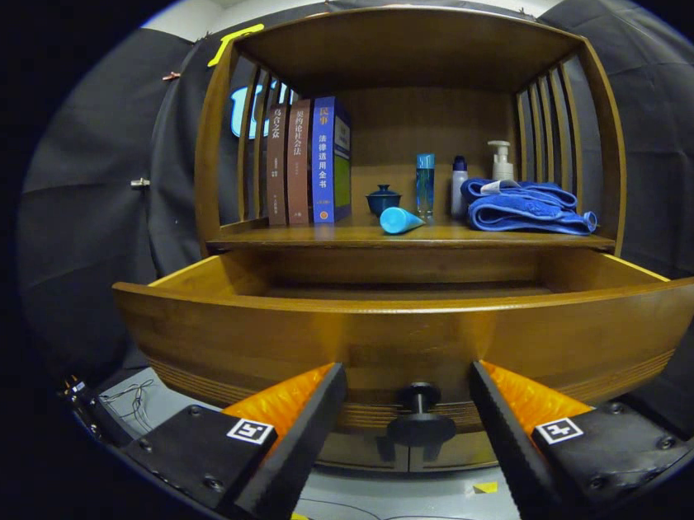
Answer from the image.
Measured from the camera, the closer of the folded blue towel at x=524, y=207 and the small dark lidded cup at x=383, y=199 is the folded blue towel.
Between the pump bottle at x=502, y=159 and the point at x=447, y=371, the more distant from the lens is the pump bottle at x=502, y=159.
The scene depth at the tall blue bottle at x=425, y=184 is 49 cm.
